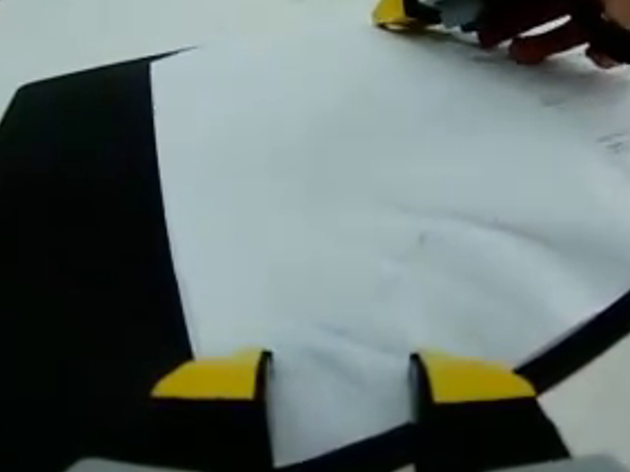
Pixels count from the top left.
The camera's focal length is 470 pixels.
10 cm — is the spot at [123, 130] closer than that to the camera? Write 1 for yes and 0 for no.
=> 0
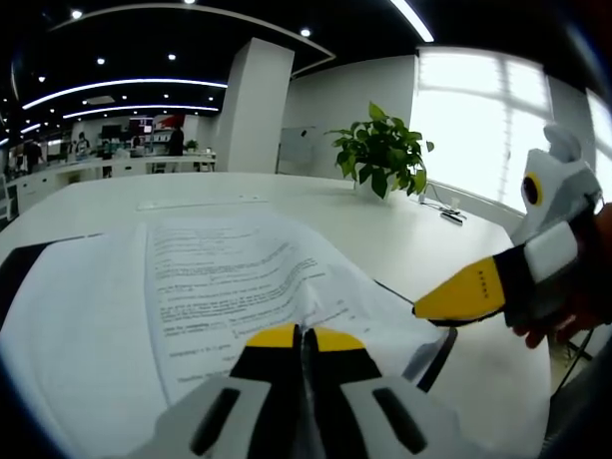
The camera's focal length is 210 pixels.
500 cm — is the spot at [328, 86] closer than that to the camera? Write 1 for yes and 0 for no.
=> 1
